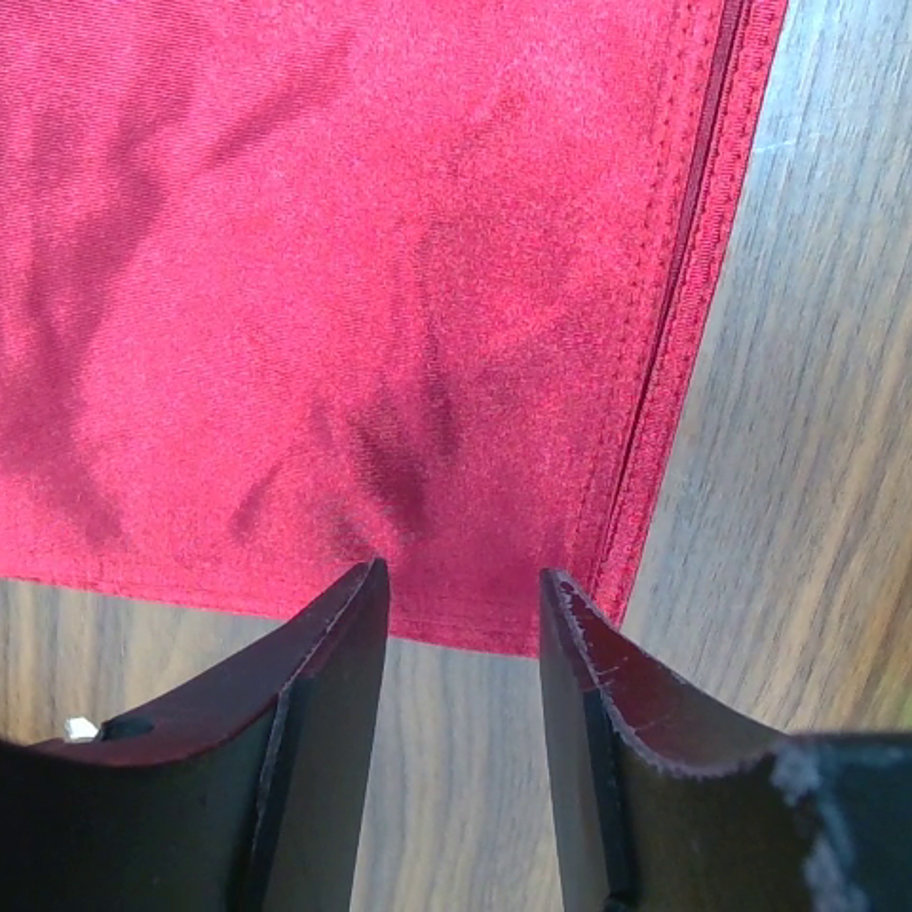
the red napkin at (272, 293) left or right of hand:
left
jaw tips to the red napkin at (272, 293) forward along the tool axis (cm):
4.9
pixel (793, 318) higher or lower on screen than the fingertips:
higher
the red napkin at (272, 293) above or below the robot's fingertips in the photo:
above
